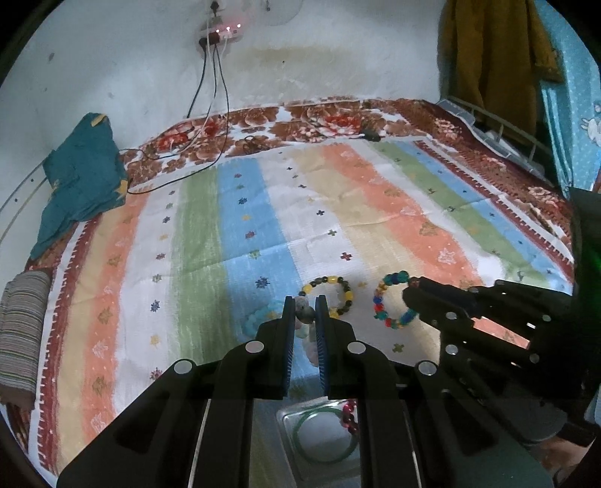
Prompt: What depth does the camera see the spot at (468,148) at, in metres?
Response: The spot at (468,148) sits about 0.776 m away.

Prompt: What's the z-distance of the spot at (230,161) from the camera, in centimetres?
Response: Depth: 64.4 cm.

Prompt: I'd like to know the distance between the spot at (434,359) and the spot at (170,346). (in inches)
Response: Close to 14.4 in.

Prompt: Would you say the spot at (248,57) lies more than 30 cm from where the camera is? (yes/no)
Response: yes

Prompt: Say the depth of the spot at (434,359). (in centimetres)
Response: I'd say 24.5 cm.

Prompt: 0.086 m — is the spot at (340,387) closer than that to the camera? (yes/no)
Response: yes

